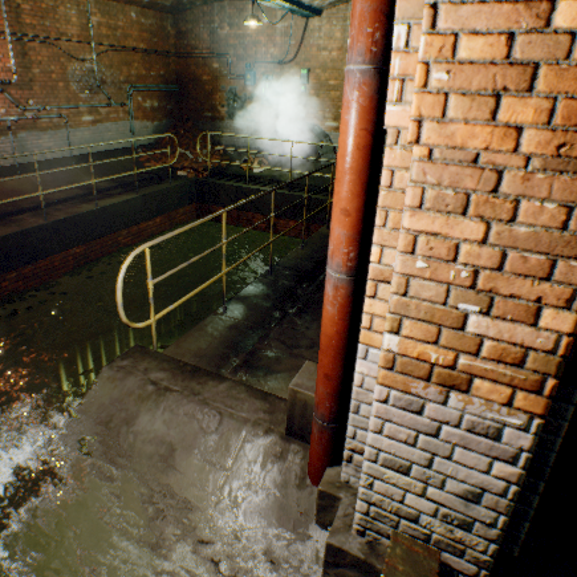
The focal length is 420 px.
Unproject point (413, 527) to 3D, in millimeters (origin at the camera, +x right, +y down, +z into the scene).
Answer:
(622, 1188, 2271)

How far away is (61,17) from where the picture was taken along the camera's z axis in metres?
9.31

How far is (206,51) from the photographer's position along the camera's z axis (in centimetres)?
1256

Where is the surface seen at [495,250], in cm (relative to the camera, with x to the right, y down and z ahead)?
(75, -15, 157)

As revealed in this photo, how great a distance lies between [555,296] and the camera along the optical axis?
61.3 inches

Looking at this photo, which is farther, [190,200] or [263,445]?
[190,200]

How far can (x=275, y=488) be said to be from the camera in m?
2.98

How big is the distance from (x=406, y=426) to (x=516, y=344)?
0.65 metres

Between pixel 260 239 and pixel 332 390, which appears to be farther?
pixel 260 239

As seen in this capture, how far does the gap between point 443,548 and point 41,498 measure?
102 inches

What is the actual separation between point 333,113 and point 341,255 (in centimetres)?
1078

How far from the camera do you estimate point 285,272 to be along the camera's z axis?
642 centimetres

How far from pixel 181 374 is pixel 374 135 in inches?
105

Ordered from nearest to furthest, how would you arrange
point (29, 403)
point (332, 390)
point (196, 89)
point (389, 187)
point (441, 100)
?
point (441, 100) → point (389, 187) → point (332, 390) → point (29, 403) → point (196, 89)

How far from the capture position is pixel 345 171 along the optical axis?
6.62ft

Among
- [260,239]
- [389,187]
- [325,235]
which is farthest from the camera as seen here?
[260,239]

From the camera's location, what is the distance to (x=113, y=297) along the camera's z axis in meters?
10.1

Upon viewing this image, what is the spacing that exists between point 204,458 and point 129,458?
1.91 feet

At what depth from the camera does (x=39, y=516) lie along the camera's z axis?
2880 millimetres

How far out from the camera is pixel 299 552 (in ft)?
8.95

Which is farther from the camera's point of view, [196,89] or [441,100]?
[196,89]

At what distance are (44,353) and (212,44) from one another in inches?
392

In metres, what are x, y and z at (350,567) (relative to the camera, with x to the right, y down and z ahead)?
(0.33, 1.48, 2.42)
